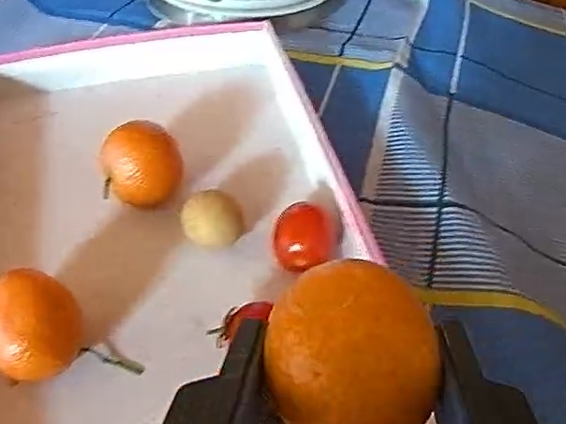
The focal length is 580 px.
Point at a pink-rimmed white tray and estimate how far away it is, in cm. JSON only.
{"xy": [16, 188], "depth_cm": 25.8}
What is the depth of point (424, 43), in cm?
40.1
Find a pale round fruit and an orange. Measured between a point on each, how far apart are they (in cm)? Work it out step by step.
Pale round fruit: at (209, 218), depth ~ 23.6 cm
Orange: at (350, 344), depth ~ 10.4 cm
Gap in the image plane ~ 6.0 cm
Depth gap = 23.6 - 10.4 = 13.2 cm
Distance = sqrt(gap in the image plane**2 + depth gap**2) = sqrt(6.0**2 + 13.2**2) = 14.5 cm
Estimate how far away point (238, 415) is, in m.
0.090
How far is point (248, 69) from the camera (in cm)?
34.5
